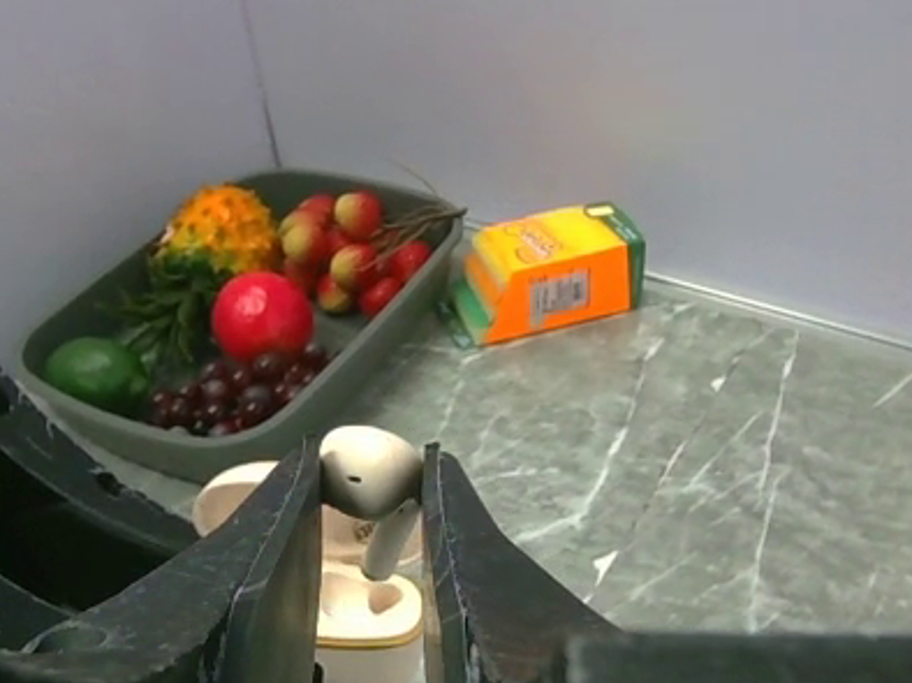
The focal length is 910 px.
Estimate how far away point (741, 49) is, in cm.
66.2
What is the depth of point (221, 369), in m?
0.66
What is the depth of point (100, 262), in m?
0.85
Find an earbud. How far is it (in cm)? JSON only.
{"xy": [369, 464], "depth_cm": 13.7}
